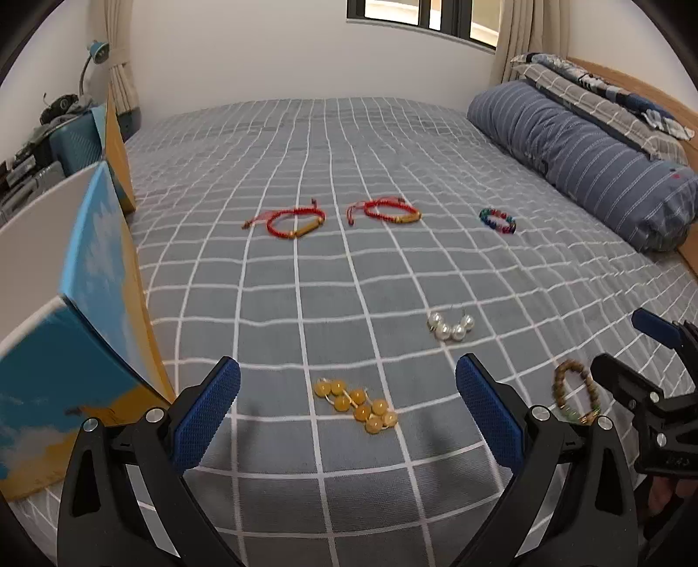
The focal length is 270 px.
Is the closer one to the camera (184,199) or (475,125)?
(184,199)

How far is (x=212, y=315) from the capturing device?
0.629 feet

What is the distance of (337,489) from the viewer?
0.115 metres

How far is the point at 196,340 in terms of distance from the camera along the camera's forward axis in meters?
0.174

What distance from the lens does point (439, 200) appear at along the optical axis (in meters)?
0.367

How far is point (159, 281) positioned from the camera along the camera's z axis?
214 millimetres

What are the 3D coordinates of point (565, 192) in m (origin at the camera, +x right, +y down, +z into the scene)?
(0.585, -0.253, 0.506)

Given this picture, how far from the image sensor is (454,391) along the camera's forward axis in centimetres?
15.9

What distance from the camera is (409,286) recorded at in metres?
0.225

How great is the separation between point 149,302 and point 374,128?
0.797 meters

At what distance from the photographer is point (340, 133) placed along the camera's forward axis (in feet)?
2.220

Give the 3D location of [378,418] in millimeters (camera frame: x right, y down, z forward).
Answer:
(19, 79, 146)

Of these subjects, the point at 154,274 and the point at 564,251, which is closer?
the point at 154,274

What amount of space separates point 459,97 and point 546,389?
129.6cm

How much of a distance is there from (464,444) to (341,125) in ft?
2.825

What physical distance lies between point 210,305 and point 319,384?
0.110 metres

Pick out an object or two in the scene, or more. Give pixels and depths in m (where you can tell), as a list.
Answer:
- striped blue bolster pillow (585, 162)
- multicoloured bead bracelet (497, 220)
- grey checked bedspread (349, 144): 0.593 m
- yellow bead bracelet (357, 404)
- raised lid (118, 144)

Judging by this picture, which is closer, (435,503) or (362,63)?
(435,503)
